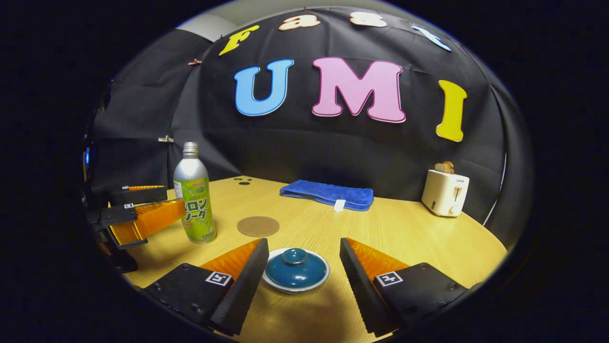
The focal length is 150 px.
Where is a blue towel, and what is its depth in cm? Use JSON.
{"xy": [324, 193], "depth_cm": 60.3}
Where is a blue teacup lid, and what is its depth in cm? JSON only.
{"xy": [297, 270], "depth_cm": 12.4}
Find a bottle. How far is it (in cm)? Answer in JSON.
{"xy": [191, 177], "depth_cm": 18.0}
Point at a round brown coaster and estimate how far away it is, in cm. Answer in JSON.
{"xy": [257, 226], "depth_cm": 32.0}
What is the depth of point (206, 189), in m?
0.208
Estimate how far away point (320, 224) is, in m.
0.374
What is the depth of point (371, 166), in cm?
60.1
